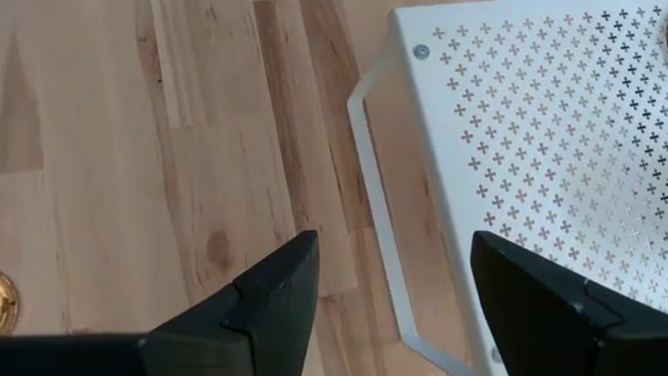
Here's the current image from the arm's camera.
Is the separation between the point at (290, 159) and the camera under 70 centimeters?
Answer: Yes.
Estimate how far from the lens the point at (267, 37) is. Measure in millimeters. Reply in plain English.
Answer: Looking through the camera, the point at (267, 37) is about 373 millimeters away.
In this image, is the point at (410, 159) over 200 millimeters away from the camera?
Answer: Yes.
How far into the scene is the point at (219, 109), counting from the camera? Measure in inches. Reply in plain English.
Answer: Looking through the camera, the point at (219, 109) is about 14.0 inches away.
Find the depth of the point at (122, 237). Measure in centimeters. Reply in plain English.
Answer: The point at (122, 237) is at a depth of 32.9 centimeters.
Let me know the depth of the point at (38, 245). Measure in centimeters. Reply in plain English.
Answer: Measured from the camera, the point at (38, 245) is 31.9 centimeters away.
